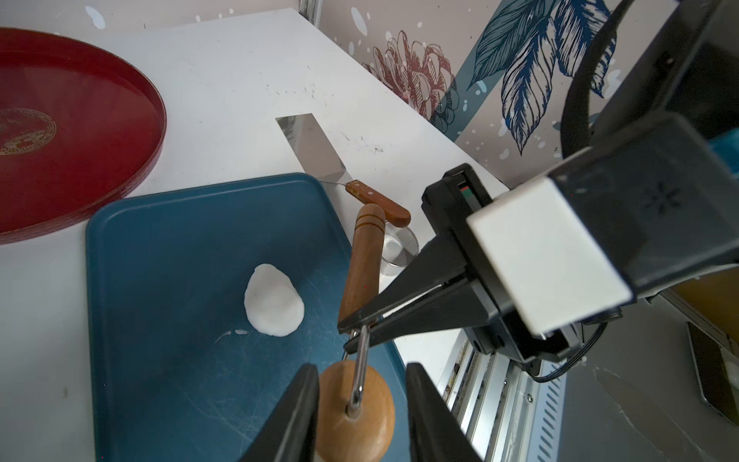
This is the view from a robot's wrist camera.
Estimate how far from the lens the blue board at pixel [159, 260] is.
The depth is 28.6 cm.
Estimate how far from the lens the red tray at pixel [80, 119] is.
The depth is 33.5 cm.
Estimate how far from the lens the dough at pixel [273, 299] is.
The depth is 29.0 cm.
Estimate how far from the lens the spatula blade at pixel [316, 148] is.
The depth is 45.2 cm.
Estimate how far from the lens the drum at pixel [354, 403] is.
The depth is 10.2 cm.
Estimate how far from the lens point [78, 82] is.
The depth is 36.3 cm.
